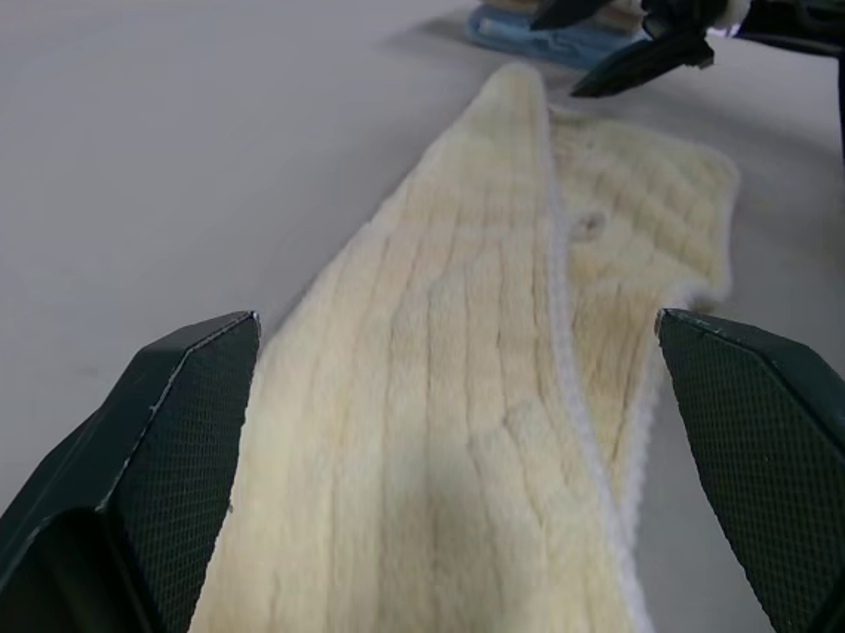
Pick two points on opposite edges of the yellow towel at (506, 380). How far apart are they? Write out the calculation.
Physical size ≈ 12.3 cm
Opposite edges: (281, 331), (647, 412)
Size in the image = √((647 - 281)² + (412 - 331)²) = 375 px
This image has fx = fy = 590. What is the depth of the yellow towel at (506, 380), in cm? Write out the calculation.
Depth = focal length × physical size / size in the image = 590 × 12.3 / 375 = 19.4 cm
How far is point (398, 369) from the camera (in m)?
0.186
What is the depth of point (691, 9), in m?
0.343
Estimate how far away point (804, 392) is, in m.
0.067
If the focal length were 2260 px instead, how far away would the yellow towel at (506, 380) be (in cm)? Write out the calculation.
Depth = focal length × physical size / size in the image = 2260 × 12.3 / 375 = 74.1 cm
